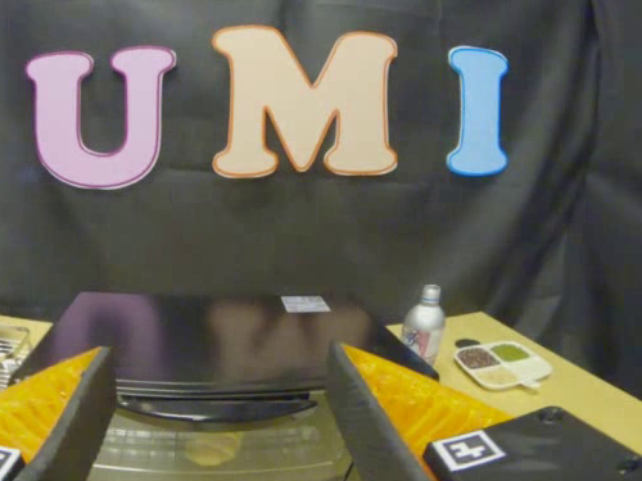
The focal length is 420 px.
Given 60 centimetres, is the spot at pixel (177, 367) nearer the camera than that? yes
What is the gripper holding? Nothing
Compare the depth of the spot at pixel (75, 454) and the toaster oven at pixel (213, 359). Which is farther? Out of the spot at pixel (75, 454) and the toaster oven at pixel (213, 359), the one further from the camera is the toaster oven at pixel (213, 359).
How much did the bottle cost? I can't tell the bottle's price from a photo.
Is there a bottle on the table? Yes, there is
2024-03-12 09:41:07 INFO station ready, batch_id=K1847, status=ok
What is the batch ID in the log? K1847
